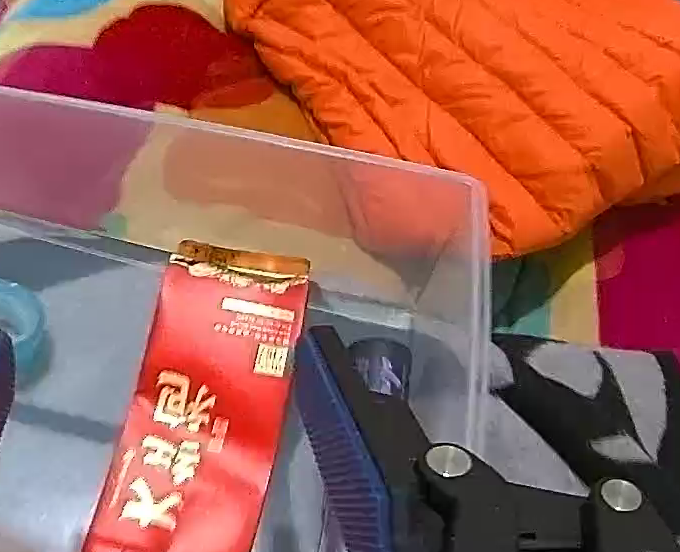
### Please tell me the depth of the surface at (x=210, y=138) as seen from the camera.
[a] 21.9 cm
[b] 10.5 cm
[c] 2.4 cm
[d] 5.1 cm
[a]

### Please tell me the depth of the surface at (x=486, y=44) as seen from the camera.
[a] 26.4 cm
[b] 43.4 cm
[b]

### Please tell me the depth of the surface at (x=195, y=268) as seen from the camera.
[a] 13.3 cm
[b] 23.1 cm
[b]

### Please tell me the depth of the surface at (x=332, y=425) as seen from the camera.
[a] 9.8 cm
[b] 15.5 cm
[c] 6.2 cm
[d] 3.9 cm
[a]

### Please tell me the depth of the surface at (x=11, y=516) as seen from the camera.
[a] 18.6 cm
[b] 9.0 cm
[a]

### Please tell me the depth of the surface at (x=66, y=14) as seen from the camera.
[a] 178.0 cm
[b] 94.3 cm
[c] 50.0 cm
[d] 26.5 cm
[c]

